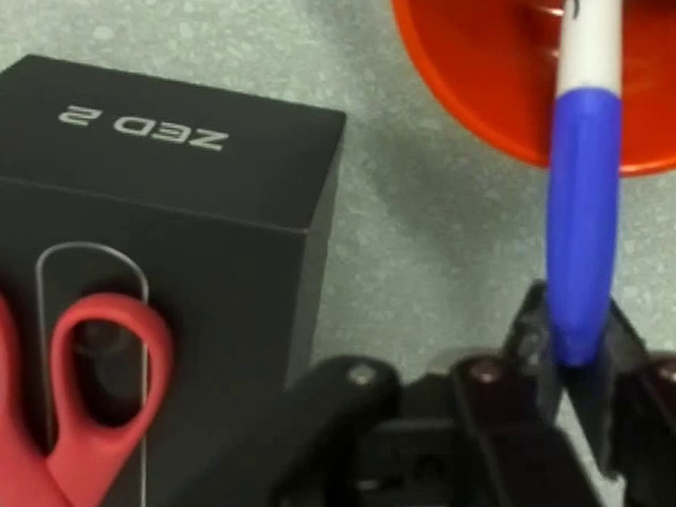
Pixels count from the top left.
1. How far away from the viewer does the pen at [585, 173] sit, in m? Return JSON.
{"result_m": 0.147}
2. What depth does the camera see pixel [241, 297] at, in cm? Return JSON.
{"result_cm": 20.9}
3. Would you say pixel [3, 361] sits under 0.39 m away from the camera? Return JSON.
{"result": true}
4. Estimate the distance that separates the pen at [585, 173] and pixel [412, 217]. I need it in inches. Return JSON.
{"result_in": 5.2}
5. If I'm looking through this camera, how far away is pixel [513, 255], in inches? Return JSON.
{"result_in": 11.0}
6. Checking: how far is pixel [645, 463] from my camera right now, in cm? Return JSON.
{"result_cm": 12.1}
